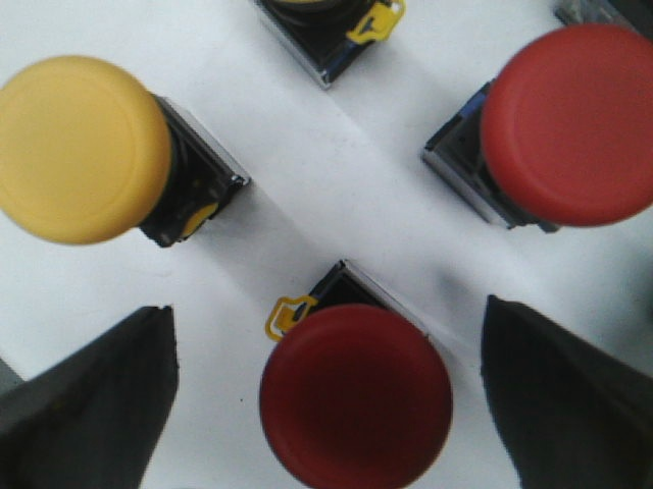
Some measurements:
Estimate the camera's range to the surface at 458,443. 17.1cm
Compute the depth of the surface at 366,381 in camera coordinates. 9.9cm
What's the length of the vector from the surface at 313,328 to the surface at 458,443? 10.0cm
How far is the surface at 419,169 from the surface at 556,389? 9.6cm
